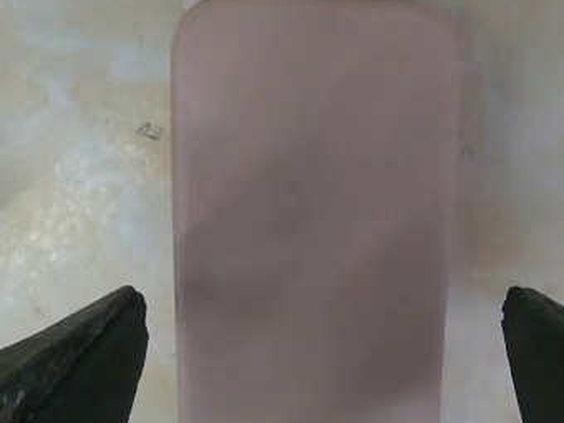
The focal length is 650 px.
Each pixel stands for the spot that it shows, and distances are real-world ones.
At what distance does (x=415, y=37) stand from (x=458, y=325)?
8.9 cm

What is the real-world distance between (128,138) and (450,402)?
0.12m

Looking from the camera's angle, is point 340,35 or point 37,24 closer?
point 340,35

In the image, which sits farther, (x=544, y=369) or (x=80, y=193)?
(x=80, y=193)

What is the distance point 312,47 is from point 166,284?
0.08 metres

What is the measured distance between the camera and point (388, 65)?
0.15 meters

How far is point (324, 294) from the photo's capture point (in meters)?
0.16

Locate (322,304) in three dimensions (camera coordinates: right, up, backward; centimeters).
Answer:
(1.0, -2.3, -16.2)

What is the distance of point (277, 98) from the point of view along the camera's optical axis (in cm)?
15.3

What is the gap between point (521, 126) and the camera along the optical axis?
180mm

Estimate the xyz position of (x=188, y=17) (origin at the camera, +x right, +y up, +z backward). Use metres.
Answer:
(-0.021, 0.044, -0.151)

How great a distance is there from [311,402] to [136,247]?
0.07 metres

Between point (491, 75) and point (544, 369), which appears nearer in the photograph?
point (544, 369)

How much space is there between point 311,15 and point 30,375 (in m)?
0.10

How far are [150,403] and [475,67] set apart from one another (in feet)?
0.45

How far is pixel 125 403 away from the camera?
0.14m

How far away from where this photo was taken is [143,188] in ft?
0.62

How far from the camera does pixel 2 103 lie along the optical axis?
18.5 centimetres

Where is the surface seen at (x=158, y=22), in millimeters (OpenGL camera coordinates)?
(-33, 51, -179)

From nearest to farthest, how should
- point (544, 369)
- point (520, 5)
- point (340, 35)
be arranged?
point (544, 369), point (340, 35), point (520, 5)

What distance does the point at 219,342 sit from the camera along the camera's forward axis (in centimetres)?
16.6

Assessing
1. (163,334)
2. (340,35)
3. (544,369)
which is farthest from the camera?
(163,334)

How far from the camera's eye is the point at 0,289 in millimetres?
196
